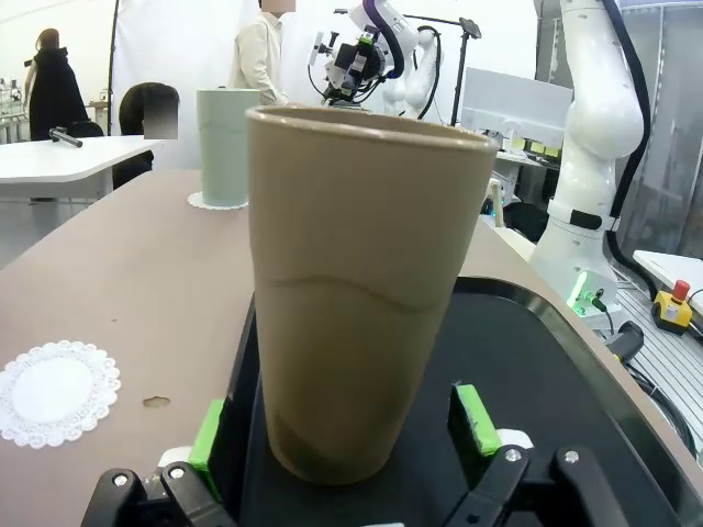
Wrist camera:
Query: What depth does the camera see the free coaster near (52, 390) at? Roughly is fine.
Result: 7 inches.
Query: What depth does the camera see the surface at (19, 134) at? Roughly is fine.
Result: 138 inches.
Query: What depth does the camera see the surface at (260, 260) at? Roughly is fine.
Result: 5 inches.
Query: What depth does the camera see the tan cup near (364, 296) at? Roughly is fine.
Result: 5 inches.
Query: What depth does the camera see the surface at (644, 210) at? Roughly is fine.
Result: 104 inches.
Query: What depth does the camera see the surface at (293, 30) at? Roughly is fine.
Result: 93 inches.
